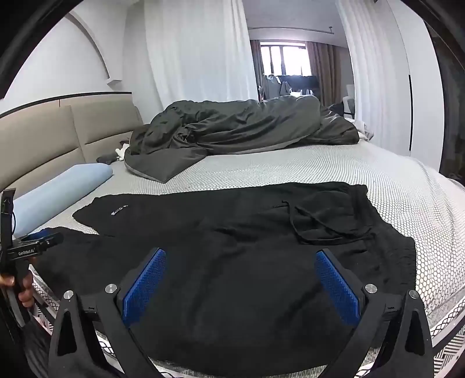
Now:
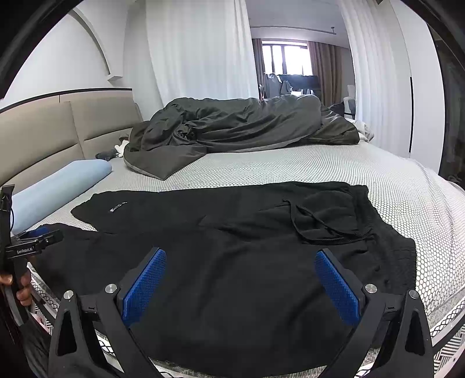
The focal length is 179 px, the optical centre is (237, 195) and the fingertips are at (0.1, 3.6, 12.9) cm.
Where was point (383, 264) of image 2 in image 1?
[383, 264]
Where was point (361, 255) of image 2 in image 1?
[360, 255]
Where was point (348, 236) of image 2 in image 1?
[347, 236]
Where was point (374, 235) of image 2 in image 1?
[373, 234]
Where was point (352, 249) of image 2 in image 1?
[351, 248]
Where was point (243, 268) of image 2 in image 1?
[240, 268]
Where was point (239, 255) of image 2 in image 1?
[237, 256]
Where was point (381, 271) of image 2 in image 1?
[380, 270]
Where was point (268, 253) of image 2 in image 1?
[266, 254]
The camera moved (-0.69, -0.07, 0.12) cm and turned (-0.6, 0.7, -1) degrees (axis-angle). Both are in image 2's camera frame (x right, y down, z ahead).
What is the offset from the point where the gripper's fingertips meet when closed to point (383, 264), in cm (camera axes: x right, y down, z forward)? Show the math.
Same point in image 1: (383, 264)
Lens distortion: too large to triangulate
Estimated depth ≈ 15.0 cm
Right of the camera ≈ 17.9 cm
Down from the camera ≈ 8.4 cm
From the fingertips = (right, down, depth) − fingertips = (17.9, 8.4, 15.0) − (0.1, 3.6, 12.9) = (17.8, 4.8, 2.1) cm
Is that point where the fingertips would close? no
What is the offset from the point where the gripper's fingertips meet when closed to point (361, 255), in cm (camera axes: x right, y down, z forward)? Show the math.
Same point in image 1: (360, 255)
Lens distortion: too large to triangulate
Estimated depth ≈ 17.7 cm
Right of the camera ≈ 15.8 cm
Down from the camera ≈ 7.6 cm
From the fingertips = (right, down, depth) − fingertips = (15.8, 7.6, 17.7) − (0.1, 3.6, 12.9) = (15.7, 4.0, 4.8) cm
Is that point where the fingertips would close? no
